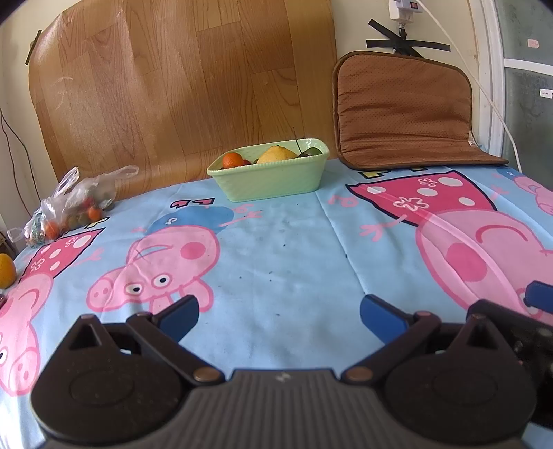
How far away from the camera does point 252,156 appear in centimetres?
46.7

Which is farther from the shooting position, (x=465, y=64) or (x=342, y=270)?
(x=465, y=64)

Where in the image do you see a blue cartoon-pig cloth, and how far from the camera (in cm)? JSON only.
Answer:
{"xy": [294, 249], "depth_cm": 24.4}

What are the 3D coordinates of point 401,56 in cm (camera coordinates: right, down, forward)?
(25.6, -39.1, 41.2)

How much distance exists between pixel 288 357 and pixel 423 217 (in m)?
0.21

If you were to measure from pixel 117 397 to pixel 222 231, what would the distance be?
0.842 feet

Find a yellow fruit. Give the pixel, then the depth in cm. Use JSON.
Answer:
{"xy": [276, 154], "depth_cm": 33.7}

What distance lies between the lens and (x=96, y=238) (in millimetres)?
340

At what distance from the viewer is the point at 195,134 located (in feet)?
1.63

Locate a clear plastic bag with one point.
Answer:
[76, 204]

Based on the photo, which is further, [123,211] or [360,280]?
[123,211]

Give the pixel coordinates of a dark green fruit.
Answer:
[312, 151]

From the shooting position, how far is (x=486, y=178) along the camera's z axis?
32.3cm

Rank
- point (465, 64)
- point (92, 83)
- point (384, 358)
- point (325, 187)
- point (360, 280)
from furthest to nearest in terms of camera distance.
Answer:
point (465, 64) > point (92, 83) > point (325, 187) > point (360, 280) > point (384, 358)

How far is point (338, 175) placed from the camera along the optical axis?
39.3cm

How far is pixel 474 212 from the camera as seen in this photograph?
24.7 centimetres

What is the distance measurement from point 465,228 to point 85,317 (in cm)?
31.4

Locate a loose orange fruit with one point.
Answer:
[6, 271]

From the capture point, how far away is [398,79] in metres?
0.44

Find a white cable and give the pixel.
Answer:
(481, 87)

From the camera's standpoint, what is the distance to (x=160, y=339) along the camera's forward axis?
78 millimetres

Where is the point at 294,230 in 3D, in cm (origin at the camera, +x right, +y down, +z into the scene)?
(1.1, -0.7, 27.2)

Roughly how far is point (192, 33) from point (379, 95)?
40.4 centimetres
